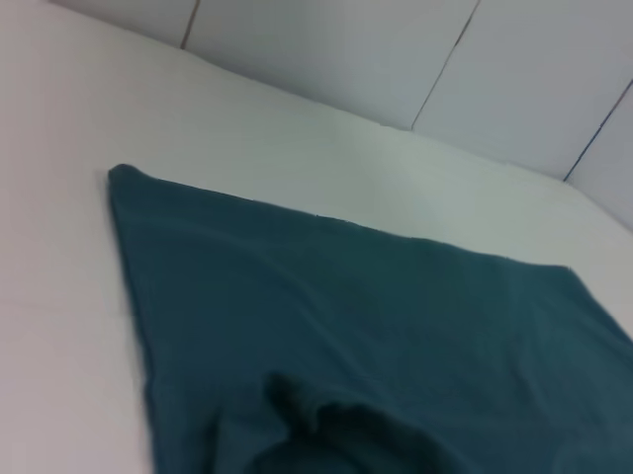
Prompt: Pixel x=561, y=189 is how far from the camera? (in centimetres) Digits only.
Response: 111.0

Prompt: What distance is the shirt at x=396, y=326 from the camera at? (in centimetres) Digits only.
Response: 45.8

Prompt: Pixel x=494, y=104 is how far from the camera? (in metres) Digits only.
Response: 1.024

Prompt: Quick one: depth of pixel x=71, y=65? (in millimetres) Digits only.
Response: 617

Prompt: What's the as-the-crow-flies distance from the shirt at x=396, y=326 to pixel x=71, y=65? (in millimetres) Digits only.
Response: 423

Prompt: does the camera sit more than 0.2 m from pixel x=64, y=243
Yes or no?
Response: yes

